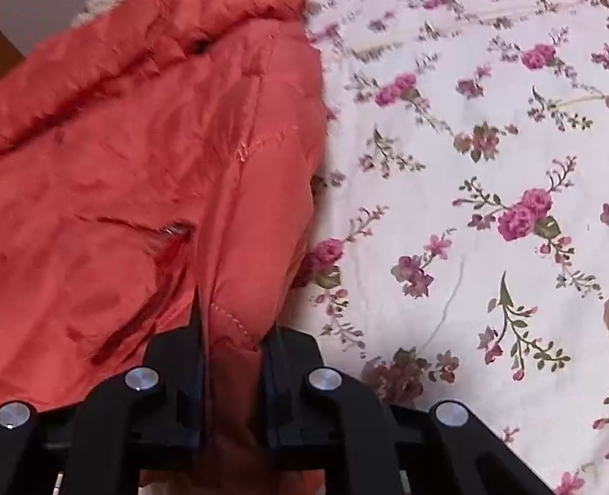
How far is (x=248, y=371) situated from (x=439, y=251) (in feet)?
0.383

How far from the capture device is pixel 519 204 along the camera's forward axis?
0.598 ft

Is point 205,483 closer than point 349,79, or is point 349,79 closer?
point 205,483

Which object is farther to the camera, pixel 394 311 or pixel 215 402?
pixel 394 311

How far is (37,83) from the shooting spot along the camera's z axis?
391mm

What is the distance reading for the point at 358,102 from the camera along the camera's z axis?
0.262m

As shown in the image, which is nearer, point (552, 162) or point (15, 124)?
point (552, 162)

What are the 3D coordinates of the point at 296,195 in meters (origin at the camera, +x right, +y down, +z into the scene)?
(-0.003, -0.019, 0.151)

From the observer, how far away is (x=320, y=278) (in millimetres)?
200

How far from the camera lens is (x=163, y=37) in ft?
1.086

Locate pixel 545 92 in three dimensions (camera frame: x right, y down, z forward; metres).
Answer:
(0.152, -0.087, 0.209)

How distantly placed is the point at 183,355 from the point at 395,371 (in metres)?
0.102

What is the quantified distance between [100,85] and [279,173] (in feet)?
0.993

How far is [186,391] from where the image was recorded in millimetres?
79

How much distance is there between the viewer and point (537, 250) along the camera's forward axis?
167 millimetres

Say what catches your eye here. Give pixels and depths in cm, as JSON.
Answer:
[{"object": "floral cover", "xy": [563, 84], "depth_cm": 20.6}]

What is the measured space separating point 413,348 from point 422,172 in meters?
0.095

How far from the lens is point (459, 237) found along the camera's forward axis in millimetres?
186
